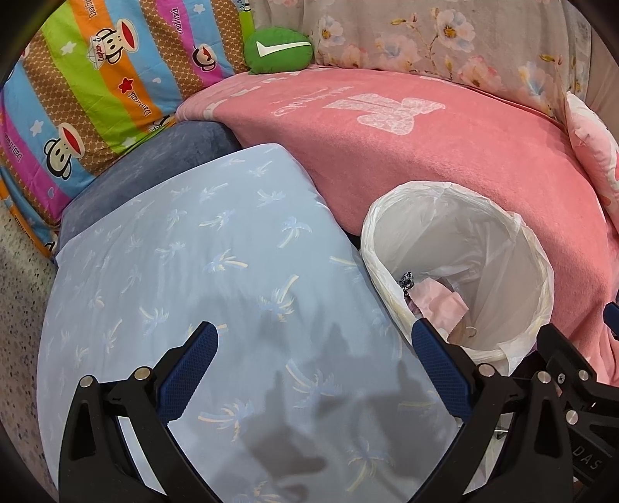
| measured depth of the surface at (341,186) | 46.3cm. |
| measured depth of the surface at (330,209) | 52.0cm. |
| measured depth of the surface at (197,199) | 36.8cm. |
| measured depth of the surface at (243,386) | 18.2cm. |
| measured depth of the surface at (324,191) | 50.6cm. |
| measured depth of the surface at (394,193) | 28.4cm. |
